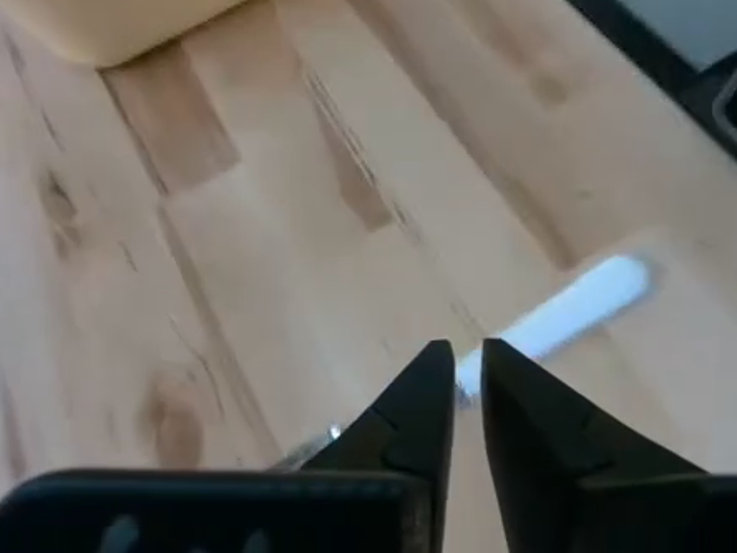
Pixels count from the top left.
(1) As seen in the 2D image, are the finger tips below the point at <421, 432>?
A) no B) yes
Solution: A)
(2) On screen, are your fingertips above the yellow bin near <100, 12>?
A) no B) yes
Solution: A)
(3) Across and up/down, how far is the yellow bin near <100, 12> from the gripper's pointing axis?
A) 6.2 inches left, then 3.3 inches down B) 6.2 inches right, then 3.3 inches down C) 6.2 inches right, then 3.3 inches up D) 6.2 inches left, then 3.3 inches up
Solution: D)
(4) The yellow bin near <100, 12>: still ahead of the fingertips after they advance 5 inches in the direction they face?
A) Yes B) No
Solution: A)
